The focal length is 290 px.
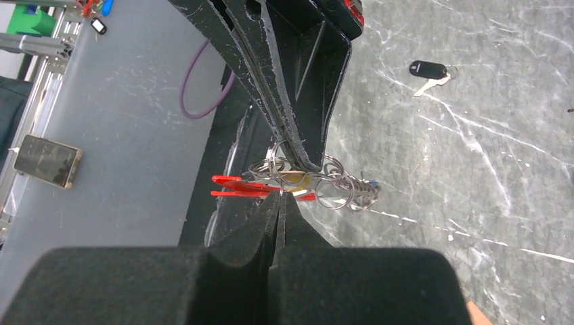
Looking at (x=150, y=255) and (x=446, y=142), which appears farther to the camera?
(x=446, y=142)

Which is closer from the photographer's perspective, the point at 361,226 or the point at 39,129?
the point at 361,226

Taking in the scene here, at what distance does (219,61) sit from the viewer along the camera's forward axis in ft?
1.65

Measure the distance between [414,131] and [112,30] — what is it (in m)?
0.61

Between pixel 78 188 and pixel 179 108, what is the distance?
0.25 m

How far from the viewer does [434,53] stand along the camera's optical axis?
1.346 ft

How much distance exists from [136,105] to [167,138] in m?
0.10

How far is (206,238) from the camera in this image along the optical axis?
45.1 centimetres

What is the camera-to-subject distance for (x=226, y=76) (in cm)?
49.4

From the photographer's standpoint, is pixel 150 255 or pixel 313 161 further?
pixel 313 161

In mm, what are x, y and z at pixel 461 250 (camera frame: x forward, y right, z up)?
(361, 209, -111)

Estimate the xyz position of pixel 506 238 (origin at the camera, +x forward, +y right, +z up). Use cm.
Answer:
(35.0, 25.8, -9.3)

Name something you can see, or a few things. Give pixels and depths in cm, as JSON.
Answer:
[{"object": "table", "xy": [474, 156], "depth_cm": 37.5}]

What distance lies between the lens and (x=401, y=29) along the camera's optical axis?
0.43m

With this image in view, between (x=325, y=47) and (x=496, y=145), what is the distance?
316 millimetres

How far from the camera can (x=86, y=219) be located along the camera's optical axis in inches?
20.71

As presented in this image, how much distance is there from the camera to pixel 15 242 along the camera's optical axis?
22.32 inches

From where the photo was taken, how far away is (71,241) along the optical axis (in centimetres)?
52.7
